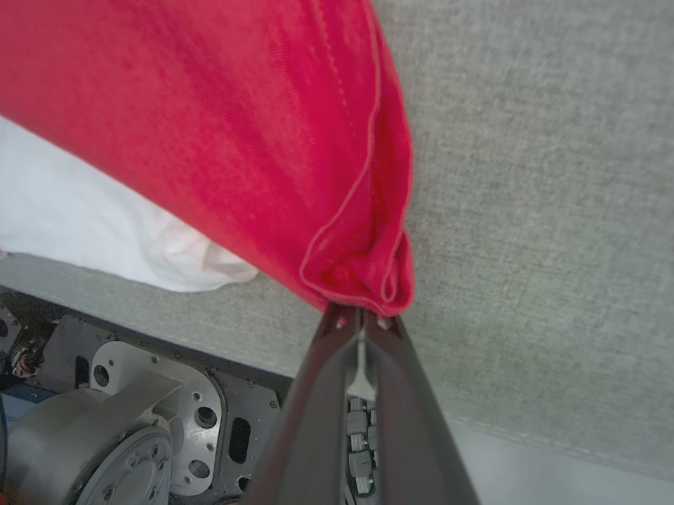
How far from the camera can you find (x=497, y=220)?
3.77 inches

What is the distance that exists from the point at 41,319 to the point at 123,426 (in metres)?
0.23

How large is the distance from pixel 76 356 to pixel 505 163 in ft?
1.81

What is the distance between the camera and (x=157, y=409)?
14.88 inches

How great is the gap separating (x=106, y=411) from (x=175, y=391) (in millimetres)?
78

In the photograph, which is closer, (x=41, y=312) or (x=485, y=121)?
(x=485, y=121)

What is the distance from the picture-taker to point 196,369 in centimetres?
38.2

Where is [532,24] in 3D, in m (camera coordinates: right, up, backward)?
(0.047, 0.054, -0.079)

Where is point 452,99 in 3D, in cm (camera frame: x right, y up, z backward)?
(3.1, 4.1, -9.0)

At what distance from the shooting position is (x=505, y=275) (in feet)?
0.33

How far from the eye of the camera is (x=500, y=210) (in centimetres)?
9.4

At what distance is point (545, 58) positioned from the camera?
0.08 metres

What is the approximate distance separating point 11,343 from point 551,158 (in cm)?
60.9

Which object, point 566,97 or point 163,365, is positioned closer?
point 566,97

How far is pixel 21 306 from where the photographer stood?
0.42 m

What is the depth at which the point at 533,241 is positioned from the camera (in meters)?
0.10

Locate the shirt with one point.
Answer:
(179, 105)
